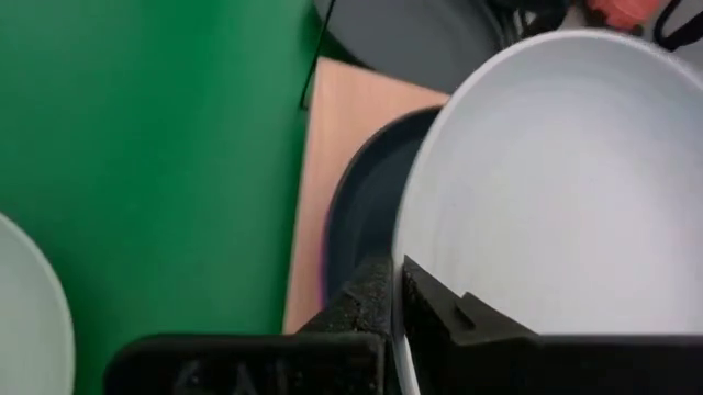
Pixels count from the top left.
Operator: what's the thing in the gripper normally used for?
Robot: It's a plate, normally used for serving food.
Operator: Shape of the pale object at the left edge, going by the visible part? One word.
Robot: Round
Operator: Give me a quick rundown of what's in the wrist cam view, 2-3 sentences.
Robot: A black gripper at the bottom is holding a large white plate by its rim, on the right side of the view. Behind it are dark round dishes and a light wood-colored board on a green surface. Part of another pale round dish shows at the left edge.
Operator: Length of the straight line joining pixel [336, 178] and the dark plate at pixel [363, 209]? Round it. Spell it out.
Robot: One inch.
